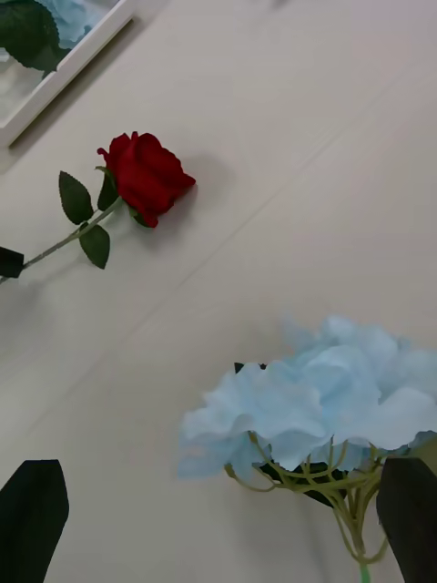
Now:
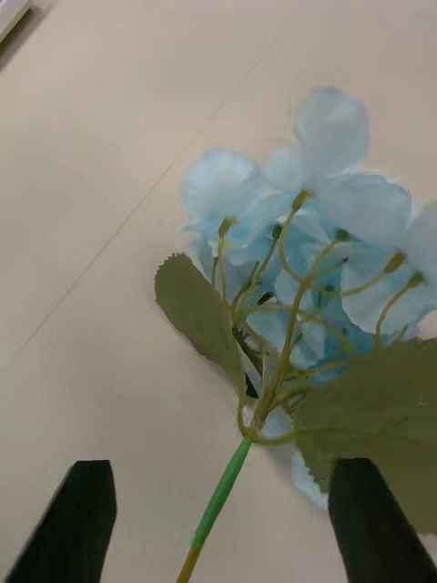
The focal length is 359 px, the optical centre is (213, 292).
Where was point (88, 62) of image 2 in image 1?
[187, 81]
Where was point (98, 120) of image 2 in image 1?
[195, 142]
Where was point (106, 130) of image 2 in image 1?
[203, 153]
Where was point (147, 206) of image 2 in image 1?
[242, 237]
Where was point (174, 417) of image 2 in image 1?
hidden
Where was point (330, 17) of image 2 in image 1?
out of view
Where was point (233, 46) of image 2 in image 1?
[339, 88]
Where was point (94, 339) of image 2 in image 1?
[181, 357]
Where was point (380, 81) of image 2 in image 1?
out of view
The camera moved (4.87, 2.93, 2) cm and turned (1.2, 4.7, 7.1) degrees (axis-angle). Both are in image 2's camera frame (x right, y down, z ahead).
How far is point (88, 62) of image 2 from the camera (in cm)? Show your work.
Same point in image 1: (187, 81)
Lens distortion: small
Without the rotation = (187, 81) rotated by (-1.2, -4.7, -7.1) degrees = (132, 95)
Parallax in x = 132 - 88 = 44 px
Pixels from centre = 132 - 213 = -81 px
Depth = (focal length × move right - pixels from centre × move ahead) / parallax = (359 × 4.87 - (-81) × 2) / 44 = (1748.33 - (-162)) / 44 = 1910.33 / 44 = 43.4 cm
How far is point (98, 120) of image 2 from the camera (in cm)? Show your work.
Same point in image 1: (195, 142)
Lens distortion: small
Without the rotation = (195, 142) rotated by (-1.2, -4.7, -7.1) degrees = (148, 155)
Parallax in x = 148 - 98 = 50 px
Pixels from centre = 148 - 213 = -65 px
Depth = (focal length × move right - pixels from centre × move ahead) / parallax = (359 × 4.87 - (-65) × 2) / 50 = (1748.33 - (-130)) / 50 = 1878.33 / 50 = 37.6 cm
